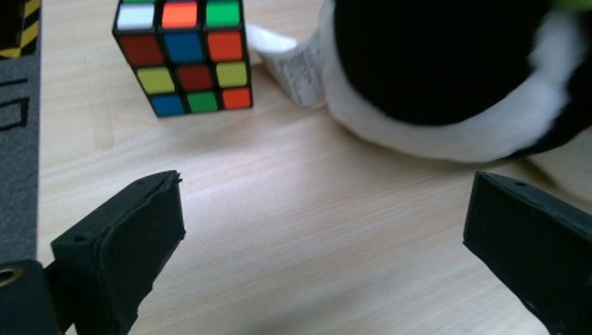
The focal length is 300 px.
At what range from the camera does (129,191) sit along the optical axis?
75 mm

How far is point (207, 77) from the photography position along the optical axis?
6.04 inches

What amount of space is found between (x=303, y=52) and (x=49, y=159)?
0.476 ft

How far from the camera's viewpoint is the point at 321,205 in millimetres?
155

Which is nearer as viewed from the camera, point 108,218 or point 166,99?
point 108,218

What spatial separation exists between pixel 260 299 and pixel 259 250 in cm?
2.1

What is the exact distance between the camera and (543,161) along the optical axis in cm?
14.9

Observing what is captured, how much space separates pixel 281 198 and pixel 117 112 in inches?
4.30

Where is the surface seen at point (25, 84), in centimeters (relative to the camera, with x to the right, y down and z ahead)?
(-91.3, -28.2, 101.7)

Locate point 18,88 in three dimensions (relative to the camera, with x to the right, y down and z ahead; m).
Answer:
(-0.927, -0.265, 1.007)

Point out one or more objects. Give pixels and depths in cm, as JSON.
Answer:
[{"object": "cube", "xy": [182, 57], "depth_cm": 14.2}]

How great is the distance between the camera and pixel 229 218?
0.149m

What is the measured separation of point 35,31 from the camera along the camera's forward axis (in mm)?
1142

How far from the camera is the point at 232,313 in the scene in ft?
0.422

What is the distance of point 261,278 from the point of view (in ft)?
0.447

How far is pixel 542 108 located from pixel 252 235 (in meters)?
0.125

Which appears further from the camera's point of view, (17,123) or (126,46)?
(17,123)

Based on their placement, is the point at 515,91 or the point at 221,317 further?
the point at 221,317
